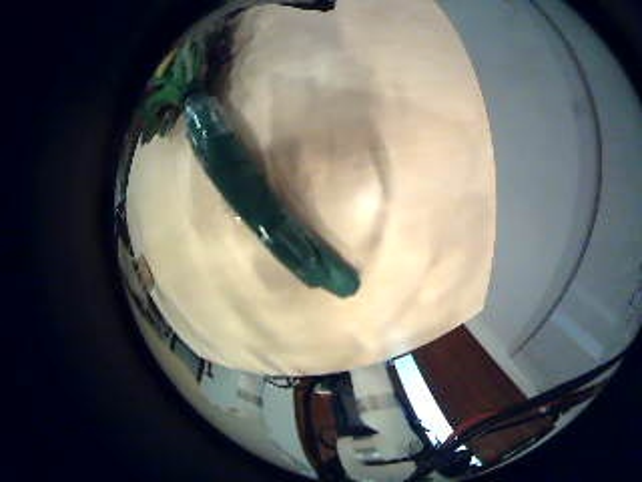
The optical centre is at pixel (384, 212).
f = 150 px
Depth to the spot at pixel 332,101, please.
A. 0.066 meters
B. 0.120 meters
B
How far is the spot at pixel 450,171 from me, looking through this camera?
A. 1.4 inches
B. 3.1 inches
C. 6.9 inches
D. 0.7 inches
C
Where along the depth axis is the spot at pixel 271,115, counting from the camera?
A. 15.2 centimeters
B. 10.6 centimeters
B
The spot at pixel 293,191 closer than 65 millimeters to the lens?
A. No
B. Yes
A
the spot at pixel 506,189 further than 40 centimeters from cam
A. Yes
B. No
A
